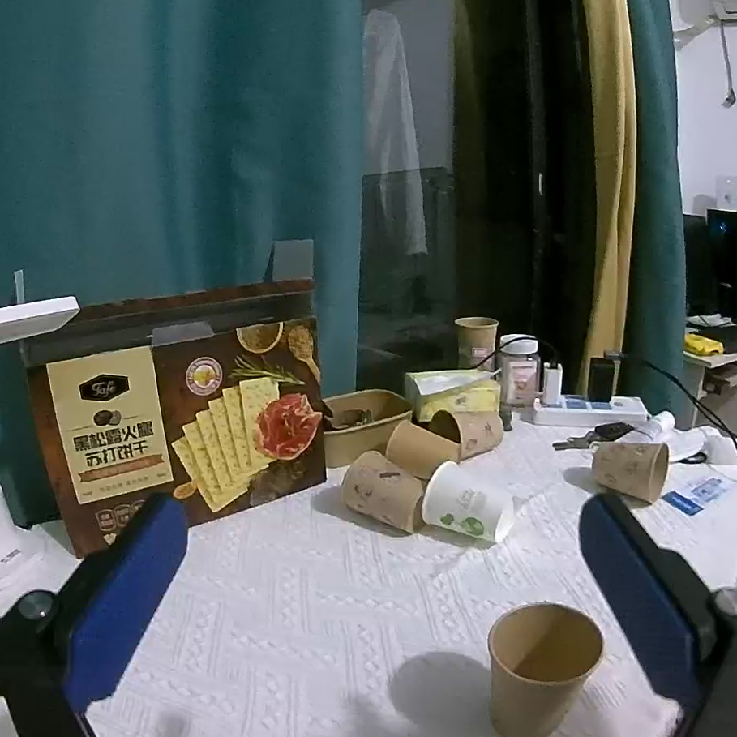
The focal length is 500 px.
- If a grasp were aimed at the exact centre of this view, on which side of the brown paper cup seen at (546, 649) would the gripper close, right or left?
- left
- In standard image coordinates, where y grows downward, which of the brown paper cup seen at (546, 649) or the white cup seen at (460, 503) has the smaller y value?
- the white cup
